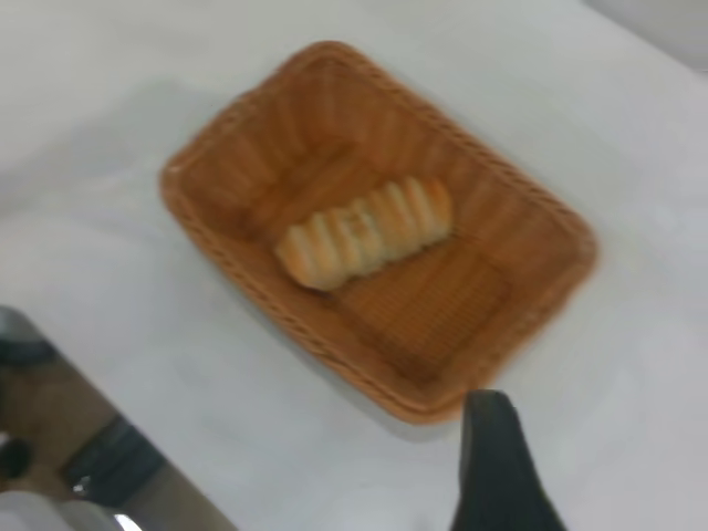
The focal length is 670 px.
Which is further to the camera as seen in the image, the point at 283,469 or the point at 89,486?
the point at 89,486

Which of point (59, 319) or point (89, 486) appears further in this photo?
point (89, 486)

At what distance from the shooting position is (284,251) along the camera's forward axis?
21.30 inches

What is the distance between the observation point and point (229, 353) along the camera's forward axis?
21.95 inches

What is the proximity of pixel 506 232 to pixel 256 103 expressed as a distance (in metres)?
0.22

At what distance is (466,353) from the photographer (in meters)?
0.52

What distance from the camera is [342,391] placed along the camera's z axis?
21.40 inches

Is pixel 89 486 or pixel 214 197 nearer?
pixel 214 197

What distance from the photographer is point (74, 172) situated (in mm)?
625

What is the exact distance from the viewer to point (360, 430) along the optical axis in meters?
0.53

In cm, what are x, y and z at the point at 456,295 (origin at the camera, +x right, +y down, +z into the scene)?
(8.9, 2.1, 55.5)

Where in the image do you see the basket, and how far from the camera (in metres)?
(221, 245), 0.499 metres

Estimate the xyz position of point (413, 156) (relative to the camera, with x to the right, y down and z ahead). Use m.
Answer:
(0.054, -0.096, 0.567)

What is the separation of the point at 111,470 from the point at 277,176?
0.93 metres

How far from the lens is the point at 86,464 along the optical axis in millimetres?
1304

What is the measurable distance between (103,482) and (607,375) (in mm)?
1060

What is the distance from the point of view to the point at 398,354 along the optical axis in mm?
539

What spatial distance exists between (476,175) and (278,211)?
0.17 m
